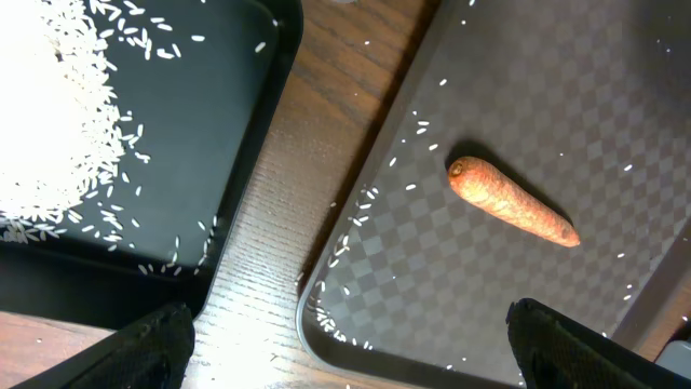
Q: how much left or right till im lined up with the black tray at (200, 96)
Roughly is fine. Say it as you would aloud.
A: seventy-eight millimetres left
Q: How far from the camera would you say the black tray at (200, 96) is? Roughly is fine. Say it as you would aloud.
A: one hundred eighty-seven millimetres
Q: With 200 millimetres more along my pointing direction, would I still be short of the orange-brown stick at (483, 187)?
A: no
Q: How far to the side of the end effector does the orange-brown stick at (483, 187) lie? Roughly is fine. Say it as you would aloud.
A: eighty-three millimetres right
